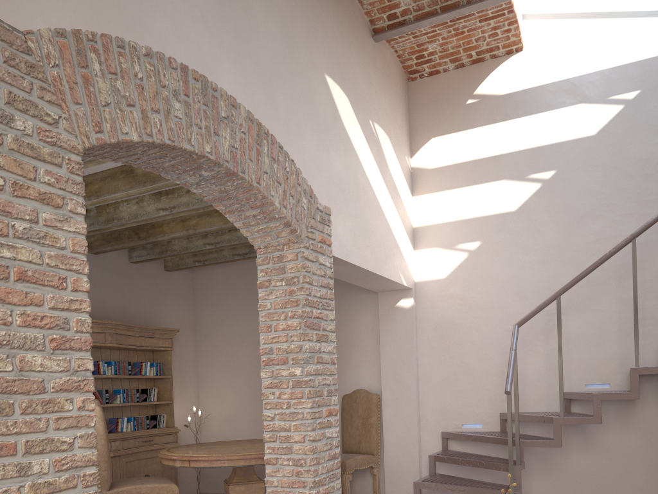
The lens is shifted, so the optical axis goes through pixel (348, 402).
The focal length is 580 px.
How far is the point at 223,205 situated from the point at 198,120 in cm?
73

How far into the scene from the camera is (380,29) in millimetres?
5119

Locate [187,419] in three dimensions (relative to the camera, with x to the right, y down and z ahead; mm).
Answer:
(-1975, 207, 7126)

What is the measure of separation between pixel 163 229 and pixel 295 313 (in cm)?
222

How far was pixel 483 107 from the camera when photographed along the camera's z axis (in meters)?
5.68

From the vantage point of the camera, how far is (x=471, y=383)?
5829 mm

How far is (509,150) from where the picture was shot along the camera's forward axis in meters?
5.59

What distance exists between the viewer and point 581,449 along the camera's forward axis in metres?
5.41

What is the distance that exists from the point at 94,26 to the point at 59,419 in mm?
1648

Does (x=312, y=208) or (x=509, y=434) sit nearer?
(x=312, y=208)

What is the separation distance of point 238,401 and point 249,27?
4.31 m

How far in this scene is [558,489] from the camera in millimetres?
5507

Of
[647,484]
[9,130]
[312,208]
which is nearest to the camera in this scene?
[9,130]

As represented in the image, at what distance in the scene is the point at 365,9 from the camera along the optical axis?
4.96 m

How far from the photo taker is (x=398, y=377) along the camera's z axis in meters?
6.07

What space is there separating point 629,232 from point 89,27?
177 inches

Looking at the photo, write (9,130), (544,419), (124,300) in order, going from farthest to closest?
(124,300), (544,419), (9,130)

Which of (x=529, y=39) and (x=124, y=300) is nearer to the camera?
(x=529, y=39)

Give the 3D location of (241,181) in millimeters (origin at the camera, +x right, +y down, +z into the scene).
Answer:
(-623, -1289, 3400)

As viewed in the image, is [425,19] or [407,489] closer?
[425,19]

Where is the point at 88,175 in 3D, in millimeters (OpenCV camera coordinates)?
(-1932, -1690, 4332)

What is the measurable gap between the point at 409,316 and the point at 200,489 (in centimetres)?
343

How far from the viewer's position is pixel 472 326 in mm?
5806
